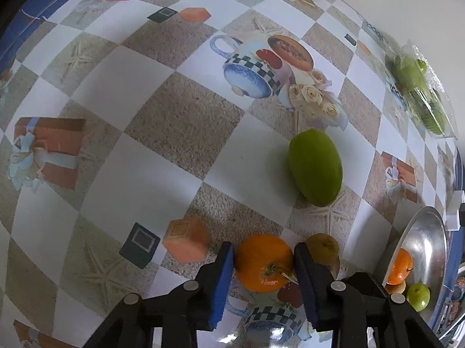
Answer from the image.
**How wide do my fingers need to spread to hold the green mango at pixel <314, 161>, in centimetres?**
Approximately 3.5cm.

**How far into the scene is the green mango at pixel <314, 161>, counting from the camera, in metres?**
Approximately 0.127m.

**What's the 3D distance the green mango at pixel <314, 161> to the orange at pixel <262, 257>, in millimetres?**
Approximately 68mm.

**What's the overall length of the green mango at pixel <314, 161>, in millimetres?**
Approximately 53mm.

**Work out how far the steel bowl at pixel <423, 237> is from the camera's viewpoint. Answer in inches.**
Approximately 9.0in.

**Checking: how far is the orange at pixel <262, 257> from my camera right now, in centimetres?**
Approximately 10.8cm.

